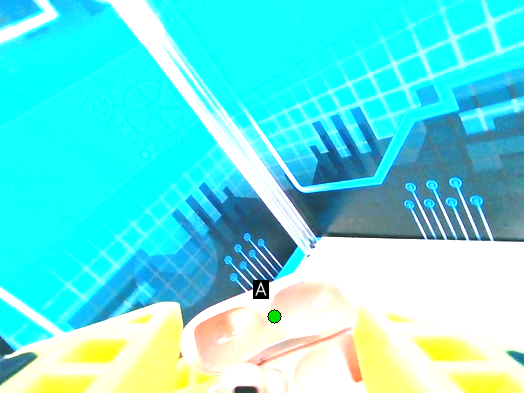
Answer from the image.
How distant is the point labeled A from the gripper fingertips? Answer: 1.1 cm
